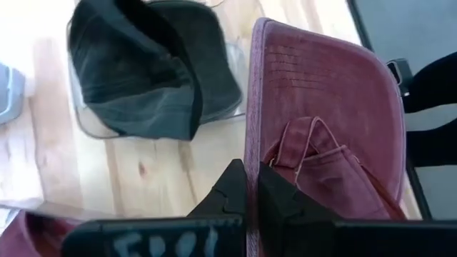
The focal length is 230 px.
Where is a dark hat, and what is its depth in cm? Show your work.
Location: (146, 47)
Endpoints: (75, 69), (229, 69)
Size in pixels = 229 - 75 = 154 px
Real size ~ 22.4 cm
Depth = focal length * real size / size in pixels = 230 * 22.4 / 154 = 33.5 cm
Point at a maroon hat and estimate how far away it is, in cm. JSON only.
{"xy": [325, 108], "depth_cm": 18.1}
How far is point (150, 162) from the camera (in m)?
0.380
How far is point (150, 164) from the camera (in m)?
0.379
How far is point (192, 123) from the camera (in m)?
0.275
